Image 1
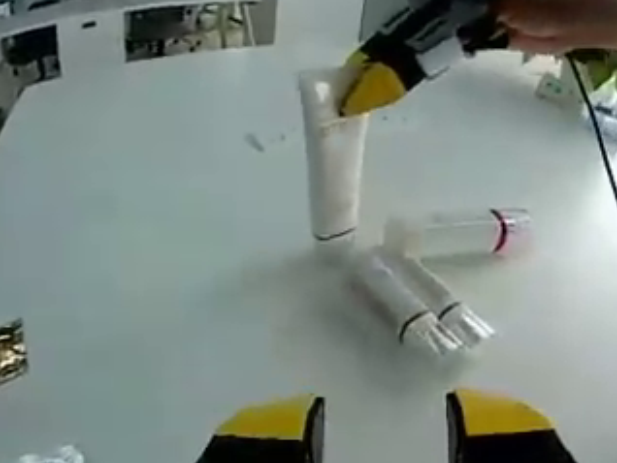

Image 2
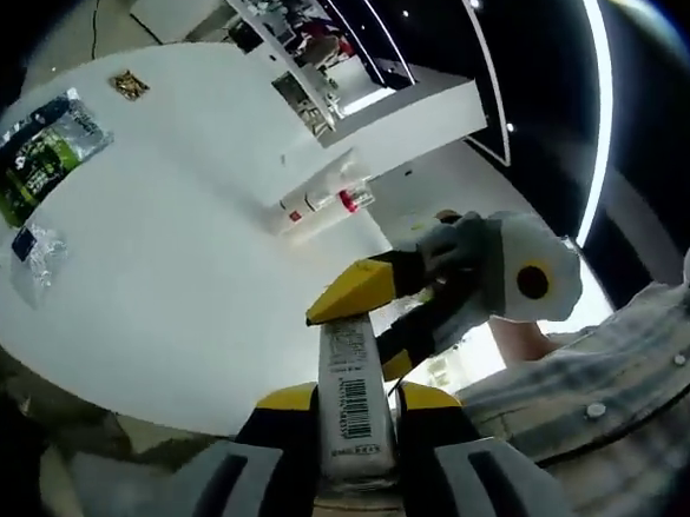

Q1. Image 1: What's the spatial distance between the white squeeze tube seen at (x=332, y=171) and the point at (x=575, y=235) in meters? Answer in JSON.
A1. {"estimate_m": 0.335}

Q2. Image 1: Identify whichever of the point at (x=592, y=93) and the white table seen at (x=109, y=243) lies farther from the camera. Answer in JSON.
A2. {"estimate": "point at (x=592, y=93)"}

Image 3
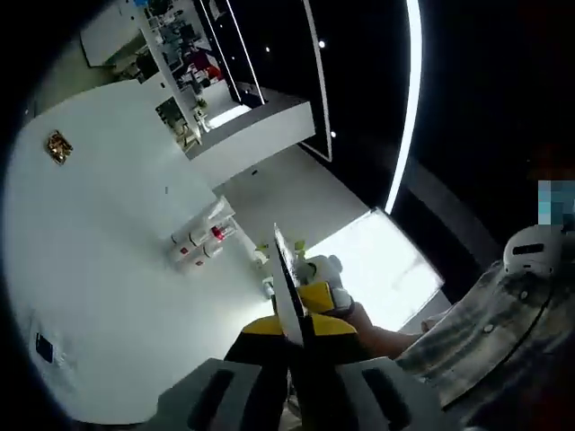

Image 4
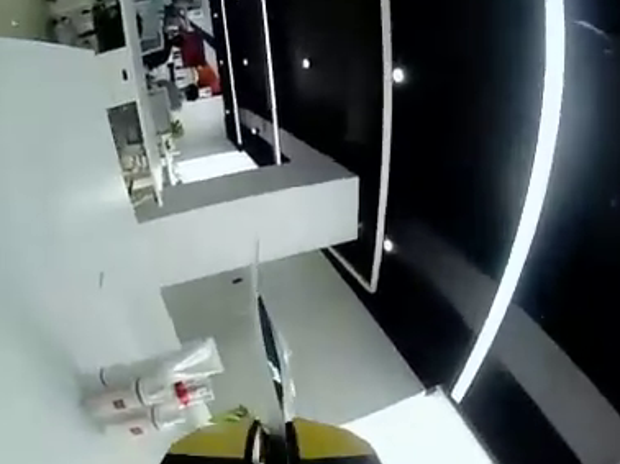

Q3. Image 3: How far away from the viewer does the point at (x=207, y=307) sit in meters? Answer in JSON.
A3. {"estimate_m": 0.393}

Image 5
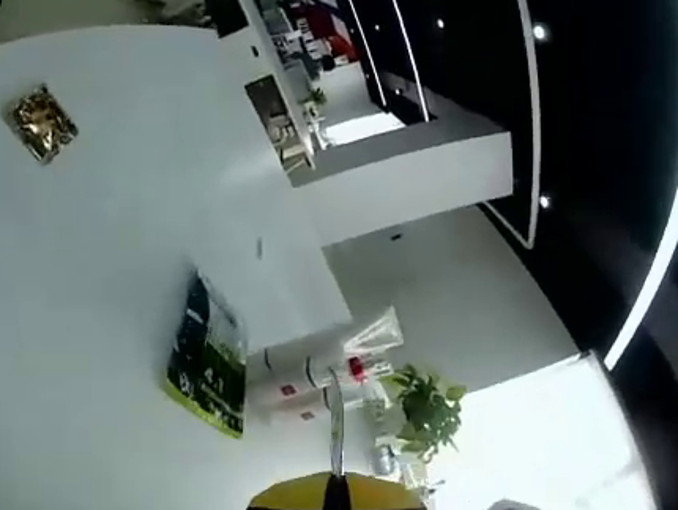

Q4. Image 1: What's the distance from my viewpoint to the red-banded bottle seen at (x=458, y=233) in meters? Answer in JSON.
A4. {"estimate_m": 0.385}

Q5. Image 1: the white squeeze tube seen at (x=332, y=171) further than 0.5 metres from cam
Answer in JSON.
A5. {"estimate": false}

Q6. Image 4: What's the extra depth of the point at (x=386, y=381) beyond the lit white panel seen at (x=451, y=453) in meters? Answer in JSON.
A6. {"estimate_m": 0.613}

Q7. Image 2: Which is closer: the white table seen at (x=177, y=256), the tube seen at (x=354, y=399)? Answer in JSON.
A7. {"estimate": "tube"}

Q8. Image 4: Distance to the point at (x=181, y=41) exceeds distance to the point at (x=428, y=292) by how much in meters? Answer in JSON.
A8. {"estimate_m": 1.003}

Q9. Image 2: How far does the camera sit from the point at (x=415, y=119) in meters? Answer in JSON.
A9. {"estimate_m": 2.397}

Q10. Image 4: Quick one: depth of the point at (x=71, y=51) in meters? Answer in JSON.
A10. {"estimate_m": 0.536}

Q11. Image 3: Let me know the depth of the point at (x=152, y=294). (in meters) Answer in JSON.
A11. {"estimate_m": 0.237}

